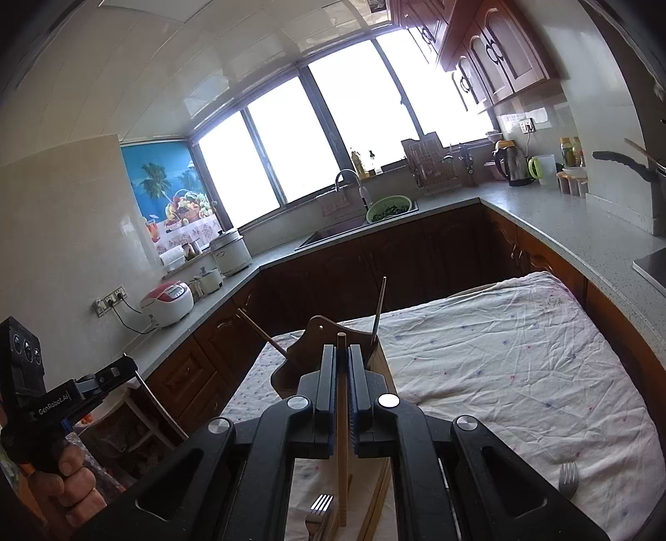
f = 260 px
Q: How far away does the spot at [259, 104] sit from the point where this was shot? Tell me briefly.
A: 1.83 meters or so.
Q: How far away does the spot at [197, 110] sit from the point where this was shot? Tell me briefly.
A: 1.67 meters or so.
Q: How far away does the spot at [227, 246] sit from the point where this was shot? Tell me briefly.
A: 1.71 meters or so.
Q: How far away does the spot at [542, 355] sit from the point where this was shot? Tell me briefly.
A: 0.30 meters or so.
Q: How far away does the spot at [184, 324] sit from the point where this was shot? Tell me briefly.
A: 1.14 meters or so.
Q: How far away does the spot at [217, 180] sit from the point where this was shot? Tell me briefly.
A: 2.25 meters or so.
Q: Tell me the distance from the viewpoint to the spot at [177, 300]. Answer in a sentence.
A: I'd say 1.18 meters.
